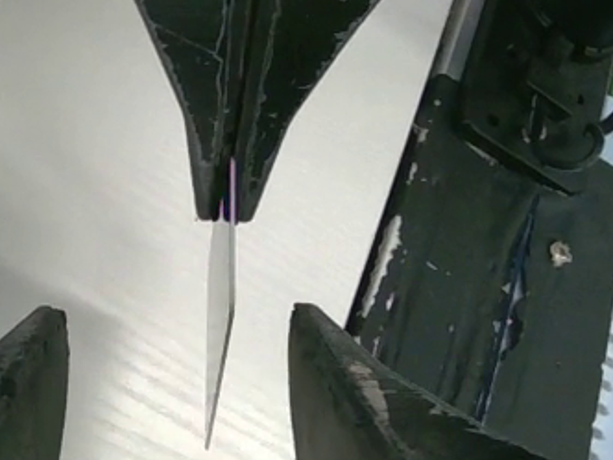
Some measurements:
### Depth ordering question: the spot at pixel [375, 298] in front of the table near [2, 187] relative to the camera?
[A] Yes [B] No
B

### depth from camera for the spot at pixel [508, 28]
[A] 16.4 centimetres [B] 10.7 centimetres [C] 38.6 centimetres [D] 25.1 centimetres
C

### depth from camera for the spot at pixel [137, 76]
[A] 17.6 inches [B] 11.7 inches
B

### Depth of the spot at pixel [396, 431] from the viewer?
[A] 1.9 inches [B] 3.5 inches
B

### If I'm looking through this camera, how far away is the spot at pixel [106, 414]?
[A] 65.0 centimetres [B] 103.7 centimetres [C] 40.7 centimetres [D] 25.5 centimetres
D

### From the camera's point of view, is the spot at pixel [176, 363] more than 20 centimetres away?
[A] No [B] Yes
B

